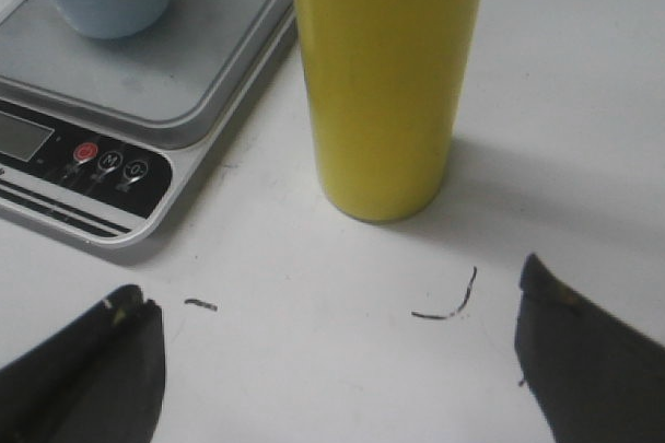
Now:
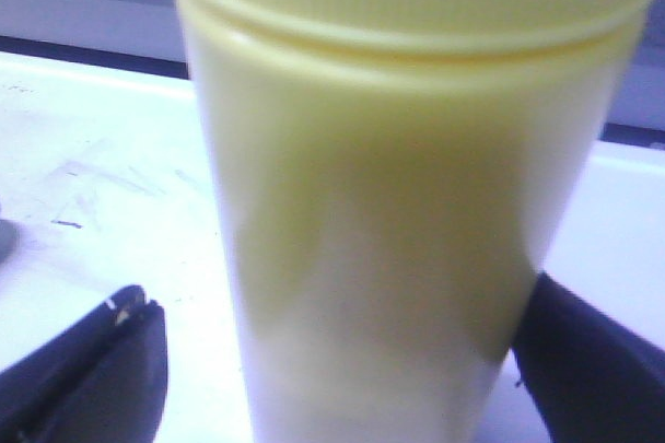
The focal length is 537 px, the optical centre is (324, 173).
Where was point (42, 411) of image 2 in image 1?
on the gripper
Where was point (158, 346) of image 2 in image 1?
on the gripper
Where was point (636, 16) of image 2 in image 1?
out of view
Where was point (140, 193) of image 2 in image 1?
out of view
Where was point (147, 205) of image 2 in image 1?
out of view
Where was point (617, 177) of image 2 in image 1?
out of view
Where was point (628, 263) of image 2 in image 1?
out of view
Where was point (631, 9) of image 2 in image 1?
out of view
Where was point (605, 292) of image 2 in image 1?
out of view
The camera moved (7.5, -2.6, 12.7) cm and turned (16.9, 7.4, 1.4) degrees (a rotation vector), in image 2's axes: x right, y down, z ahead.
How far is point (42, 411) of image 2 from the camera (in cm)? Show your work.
Match in image 1: it moves with the camera, so can't triangulate
Estimated depth ~ 7.2 cm
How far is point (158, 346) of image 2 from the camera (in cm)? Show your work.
Match in image 1: it moves with the camera, so can't triangulate
Estimated depth ~ 11.3 cm
